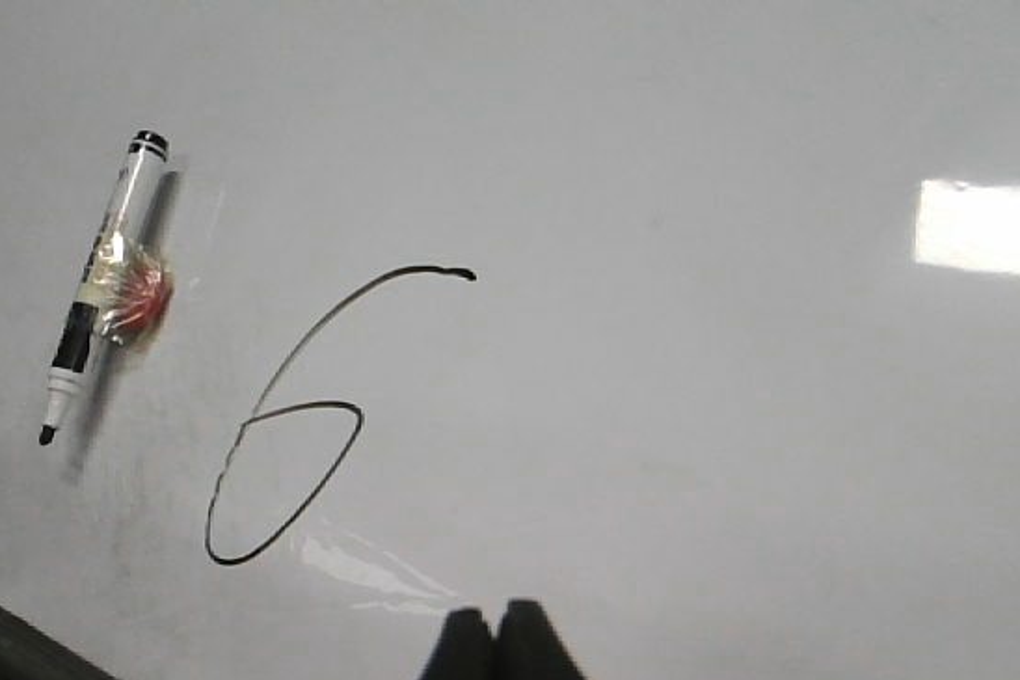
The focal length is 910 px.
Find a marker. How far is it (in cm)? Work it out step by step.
Position in the image: (134, 194)
Endpoints: (43, 444), (155, 132)
Span in pixels = √((155 - 43)² + (444 - 132)²) = 331 px
Actual span ≈ 14.1 cm
Distance from the camera = focal length · actual span / span in pixels = 910 · 14.1 / 331 = 38.8 cm
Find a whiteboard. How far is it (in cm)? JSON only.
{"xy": [767, 448], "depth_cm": 24.9}
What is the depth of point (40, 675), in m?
0.353
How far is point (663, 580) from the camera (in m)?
0.251
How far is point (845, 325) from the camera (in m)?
0.250
